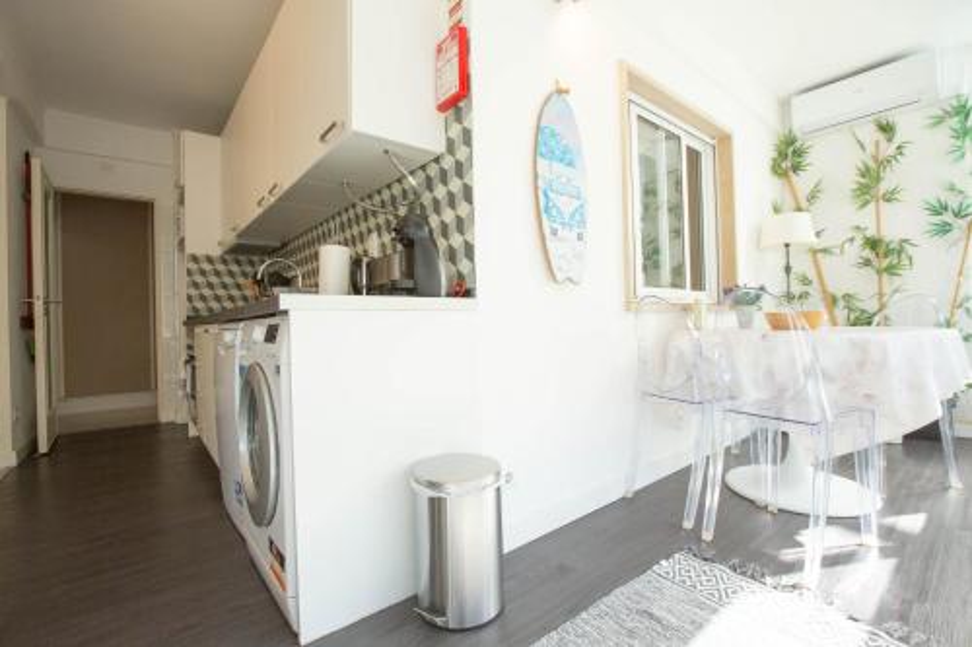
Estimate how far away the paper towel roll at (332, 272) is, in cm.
199.9
